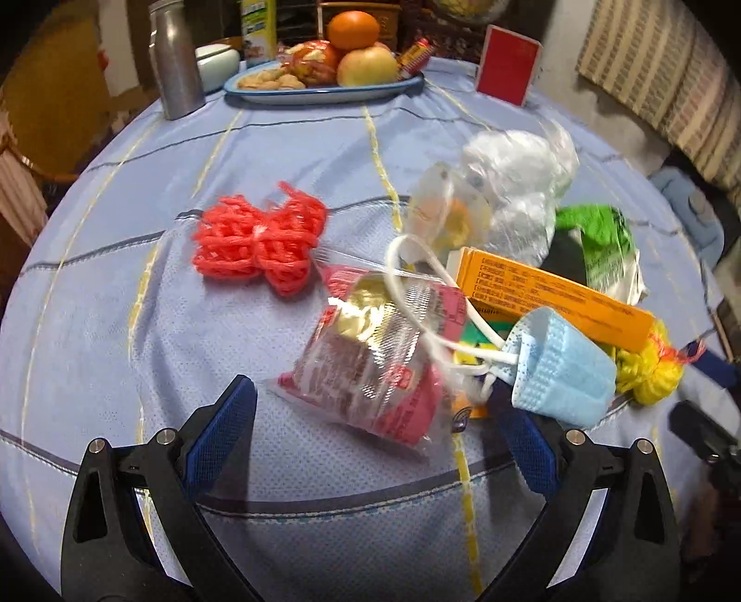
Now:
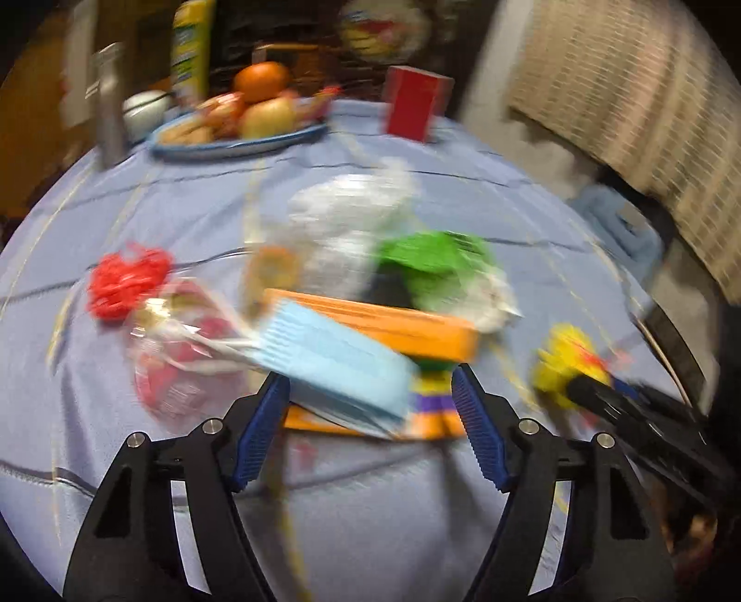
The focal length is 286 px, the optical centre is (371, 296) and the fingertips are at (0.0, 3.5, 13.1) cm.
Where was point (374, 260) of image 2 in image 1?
[556, 227]
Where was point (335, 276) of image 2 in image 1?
[520, 239]
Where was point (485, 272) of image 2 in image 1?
[633, 251]
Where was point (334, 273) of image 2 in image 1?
[520, 236]
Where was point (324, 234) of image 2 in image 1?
[505, 192]
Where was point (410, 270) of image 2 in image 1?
[588, 242]
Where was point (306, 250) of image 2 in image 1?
[483, 206]
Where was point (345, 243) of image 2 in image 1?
[527, 204]
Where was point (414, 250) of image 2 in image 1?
[593, 222]
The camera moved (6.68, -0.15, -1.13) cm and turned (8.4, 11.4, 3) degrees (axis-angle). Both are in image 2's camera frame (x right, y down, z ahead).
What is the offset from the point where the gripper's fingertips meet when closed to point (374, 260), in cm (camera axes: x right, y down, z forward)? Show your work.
Same point in image 1: (556, 227)
Lens distortion: too large to triangulate
Estimated depth: about 15.6 cm
Right of the camera = (x - centre x) * depth / focal length = (374 - 371) * 15.6 / 286 = 0.2 cm
Down from the camera = (y - centre y) * depth / focal length = (260 - 296) * 15.6 / 286 = -2.0 cm
From the fingertips = (right, down, depth) - fingertips = (0.2, -2.0, 15.6) - (0.0, 3.5, 13.1) = (0.2, -5.5, 2.5) cm
Between the fingers? no
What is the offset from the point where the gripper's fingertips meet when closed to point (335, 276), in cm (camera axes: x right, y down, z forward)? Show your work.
Same point in image 1: (520, 239)
Lens distortion: too large to triangulate
Estimated depth: about 15.6 cm
Right of the camera = (x - centre x) * depth / focal length = (335 - 371) * 15.6 / 286 = -2.0 cm
Down from the camera = (y - centre y) * depth / focal length = (276 - 296) * 15.6 / 286 = -1.1 cm
From the fingertips = (right, down, depth) - fingertips = (-2.0, -1.1, 15.6) - (0.0, 3.5, 13.1) = (-2.0, -4.6, 2.5) cm
Between the fingers? no
